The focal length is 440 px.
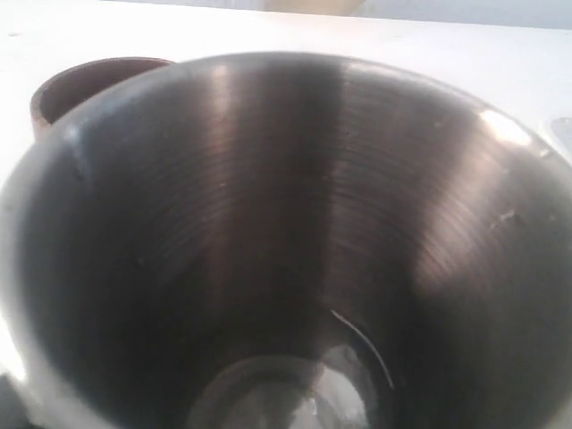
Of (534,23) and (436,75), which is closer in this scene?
(436,75)

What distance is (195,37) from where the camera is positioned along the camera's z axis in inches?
16.81

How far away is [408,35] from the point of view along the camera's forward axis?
0.482 metres

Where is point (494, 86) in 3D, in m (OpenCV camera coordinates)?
(0.185, -0.096, 0.392)

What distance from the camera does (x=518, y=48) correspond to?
470 millimetres

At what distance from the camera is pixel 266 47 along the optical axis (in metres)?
0.421

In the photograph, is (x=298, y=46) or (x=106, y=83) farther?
(x=298, y=46)

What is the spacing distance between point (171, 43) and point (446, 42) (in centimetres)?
28.5

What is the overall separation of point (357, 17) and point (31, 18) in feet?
1.122

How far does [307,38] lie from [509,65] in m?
0.199

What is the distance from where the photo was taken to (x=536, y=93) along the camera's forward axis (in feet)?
1.269

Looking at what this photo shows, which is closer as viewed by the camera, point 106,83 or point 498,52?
point 106,83

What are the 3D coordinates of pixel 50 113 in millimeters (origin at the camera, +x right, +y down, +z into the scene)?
(-89, -31, 168)

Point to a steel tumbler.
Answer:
[268,223]

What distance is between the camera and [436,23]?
52.0cm

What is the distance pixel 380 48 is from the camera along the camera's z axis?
44.4 cm

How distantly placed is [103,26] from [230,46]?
0.125 m

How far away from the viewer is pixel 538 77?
0.413 m
